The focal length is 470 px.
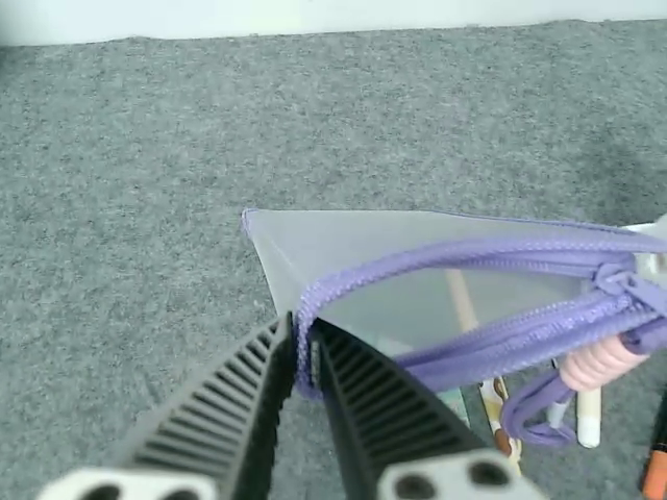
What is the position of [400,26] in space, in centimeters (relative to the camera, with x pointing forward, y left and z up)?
(46.7, -6.9, 22.1)

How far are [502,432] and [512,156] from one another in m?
0.22

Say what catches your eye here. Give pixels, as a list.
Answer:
- pouch (417, 261)

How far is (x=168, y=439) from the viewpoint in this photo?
8.1 centimetres

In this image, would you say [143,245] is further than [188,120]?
No

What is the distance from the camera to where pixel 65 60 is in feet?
1.38

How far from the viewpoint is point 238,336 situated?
11.63 inches

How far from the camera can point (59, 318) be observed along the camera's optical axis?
0.30 m

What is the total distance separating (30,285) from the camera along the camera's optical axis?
1.008 feet

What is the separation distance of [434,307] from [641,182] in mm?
215

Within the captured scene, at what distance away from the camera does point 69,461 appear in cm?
25.5

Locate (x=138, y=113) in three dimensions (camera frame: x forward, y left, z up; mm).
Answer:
(391, 160, 113)

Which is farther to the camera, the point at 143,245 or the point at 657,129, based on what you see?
the point at 657,129

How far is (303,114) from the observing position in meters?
0.40

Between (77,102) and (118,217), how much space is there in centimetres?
13.0

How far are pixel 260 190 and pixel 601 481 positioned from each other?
11.25 inches

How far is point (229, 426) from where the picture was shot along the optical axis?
84 millimetres

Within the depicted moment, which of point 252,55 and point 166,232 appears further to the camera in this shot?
point 252,55
